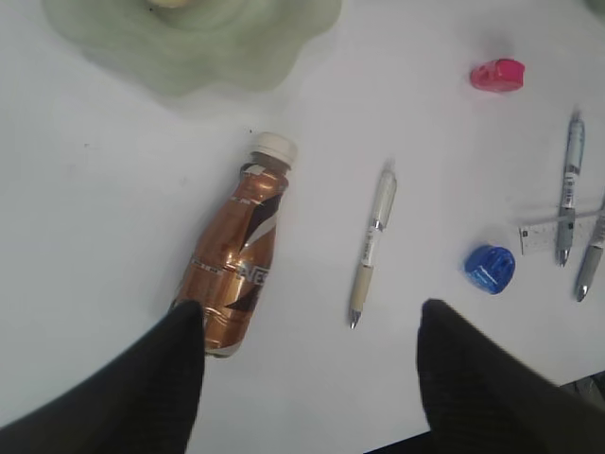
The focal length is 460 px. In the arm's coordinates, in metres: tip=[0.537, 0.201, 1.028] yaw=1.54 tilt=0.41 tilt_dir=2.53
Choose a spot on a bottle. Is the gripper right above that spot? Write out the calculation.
Bottle: pixel (230, 265)
Spot straight below the gripper: (238, 247)
Gap right in the picture ≈ -0.006 m
Gap up in the picture ≈ -0.012 m
Picture right, in the arm's axes = (cos(yaw), sin(yaw)) = (cos(1.54), sin(1.54)) = (0.031, 1.000)
Picture up, in the arm's axes = (-sin(yaw), cos(yaw)) = (-1.000, 0.031)
Move = gap right × picture right + gap up × picture up = -0.006 × (0.031, 1.000) + (-0.012) × (-1.000, 0.031) = (0.012, -0.006) m
Goal = tip + move = (0.537, 0.201) + (0.012, -0.006) = (0.549, 0.195) m
Distance to move = √(0.012² + (-0.006)²) = 0.013 m
Lined up (within 0.02 m)? 0.013 < 0.02, so yes
